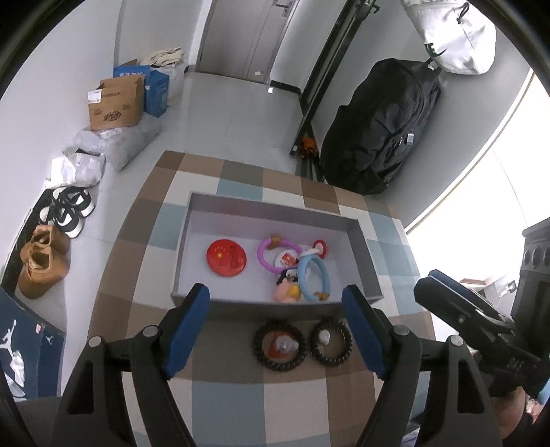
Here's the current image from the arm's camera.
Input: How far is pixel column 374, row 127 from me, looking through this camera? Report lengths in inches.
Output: Around 16.2 in.
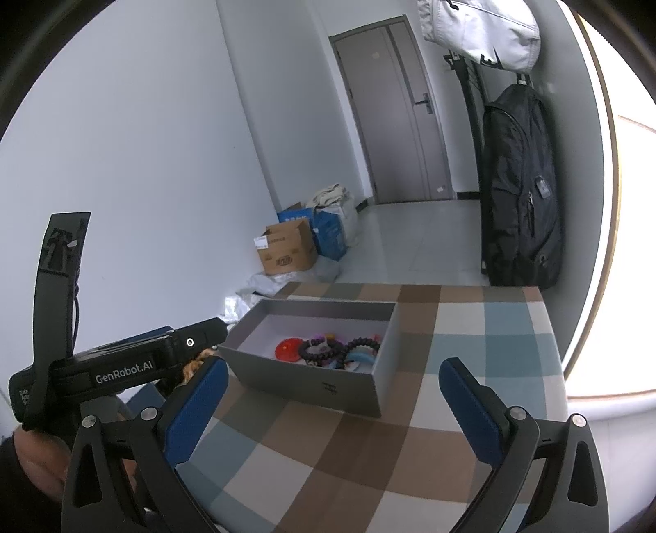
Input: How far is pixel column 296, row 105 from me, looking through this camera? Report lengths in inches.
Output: Around 59.6 in.
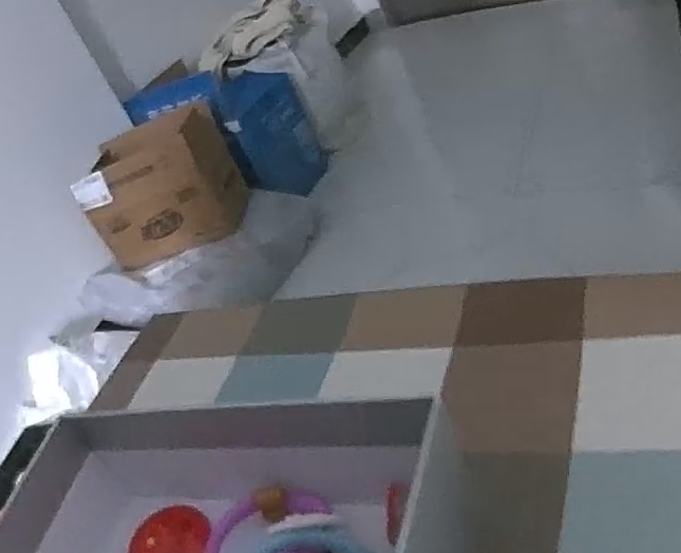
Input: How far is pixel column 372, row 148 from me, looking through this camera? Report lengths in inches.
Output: Around 62.5 in.
